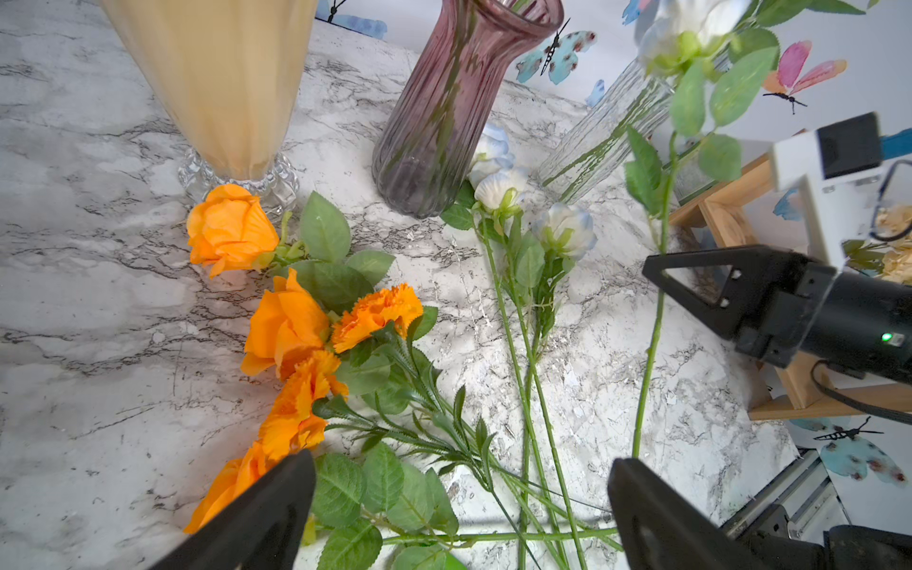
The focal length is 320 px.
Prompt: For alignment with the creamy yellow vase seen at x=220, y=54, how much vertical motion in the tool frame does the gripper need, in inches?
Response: 4.5 in up

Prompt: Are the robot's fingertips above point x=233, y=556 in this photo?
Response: yes

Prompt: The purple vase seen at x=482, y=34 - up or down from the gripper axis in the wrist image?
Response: up

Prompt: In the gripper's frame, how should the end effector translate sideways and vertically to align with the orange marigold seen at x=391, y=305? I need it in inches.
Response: 2.0 in left / 1.2 in down

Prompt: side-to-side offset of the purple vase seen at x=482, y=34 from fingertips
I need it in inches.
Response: 0.6 in right

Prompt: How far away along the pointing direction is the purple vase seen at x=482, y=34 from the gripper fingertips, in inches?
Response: 7.9 in

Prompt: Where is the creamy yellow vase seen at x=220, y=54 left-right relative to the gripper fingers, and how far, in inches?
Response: 4.8 in left

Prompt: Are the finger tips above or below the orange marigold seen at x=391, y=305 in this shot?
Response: below

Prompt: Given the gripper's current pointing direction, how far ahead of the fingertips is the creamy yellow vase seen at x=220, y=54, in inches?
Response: 5.2 in

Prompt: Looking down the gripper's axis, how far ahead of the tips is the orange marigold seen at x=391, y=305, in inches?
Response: 5.8 in

